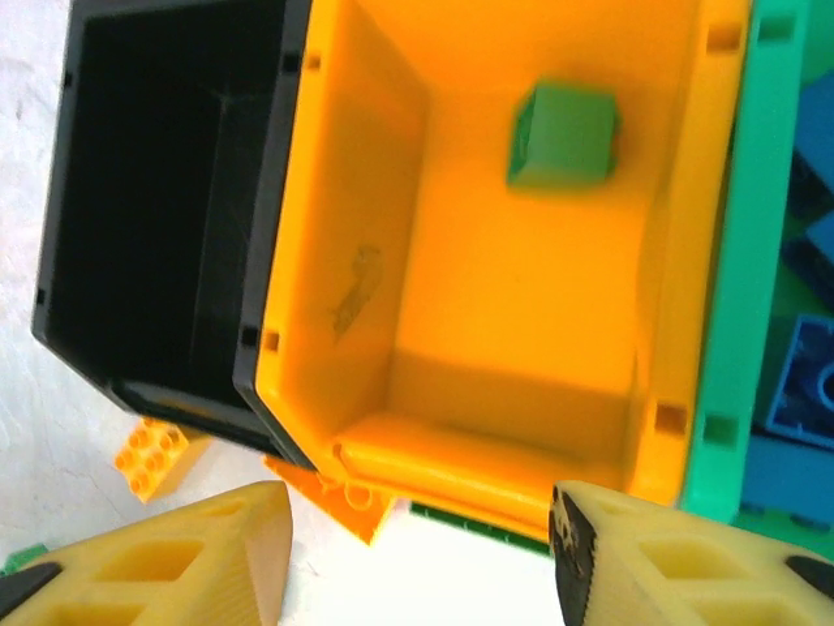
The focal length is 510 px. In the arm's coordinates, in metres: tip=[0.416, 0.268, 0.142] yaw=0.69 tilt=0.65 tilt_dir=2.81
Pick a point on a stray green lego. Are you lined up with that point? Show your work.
Stray green lego: at (563, 133)
Spot straight below the gripper: (530, 426)
Error right in the image ≈ 0.020 m
Error up in the image ≈ 0.104 m
Image right, in the arm's axes = (cos(yaw), sin(yaw)) = (cos(0.69), sin(0.69)) = (0.771, 0.637)
Image up, in the arm's axes = (-sin(yaw), cos(yaw)) = (-0.637, 0.771)
Move = error right × image right + error up × image up = 0.020 × (0.771, 0.637) + 0.104 × (-0.637, 0.771) = (-0.051, 0.093) m
Goal = tip + move = (0.416, 0.268) + (-0.051, 0.093) = (0.365, 0.361) m
Length of the move = √((-0.051)² + 0.093²) = 0.106 m
Lined up (within 0.02 m)? 0.106 ≥ 0.02, so no
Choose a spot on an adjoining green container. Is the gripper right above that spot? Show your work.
Adjoining green container: at (730, 327)
Spot straight below the gripper: (530, 426)
Error right in the image ≈ 0.058 m
Error up in the image ≈ 0.033 m
Image right, in the arm's axes = (cos(yaw), sin(yaw)) = (cos(0.69), sin(0.69)) = (0.771, 0.637)
Image up, in the arm's axes = (-sin(yaw), cos(yaw)) = (-0.637, 0.771)
Move = error right × image right + error up × image up = 0.058 × (0.771, 0.637) + 0.033 × (-0.637, 0.771) = (0.024, 0.062) m
Goal = tip + move = (0.416, 0.268) + (0.024, 0.062) = (0.440, 0.330) m
Length of the move = √(0.024² + 0.062²) = 0.066 m
Lined up (within 0.02 m)? 0.066 ≥ 0.02, so no
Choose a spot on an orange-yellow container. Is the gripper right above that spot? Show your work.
Orange-yellow container: at (391, 261)
Spot straight below the gripper: (530, 426)
Error right in the image ≈ -0.052 m
Error up in the image ≈ 0.067 m
Image right, in the arm's axes = (cos(yaw), sin(yaw)) = (cos(0.69), sin(0.69)) = (0.771, 0.637)
Image up, in the arm's axes = (-sin(yaw), cos(yaw)) = (-0.637, 0.771)
Move = error right × image right + error up × image up = -0.052 × (0.771, 0.637) + 0.067 × (-0.637, 0.771) = (-0.083, 0.019) m
Goal = tip + move = (0.416, 0.268) + (-0.083, 0.019) = (0.333, 0.287) m
Length of the move = √((-0.083)² + 0.019²) = 0.085 m
Lined up (within 0.02 m)? 0.085 ≥ 0.02, so no
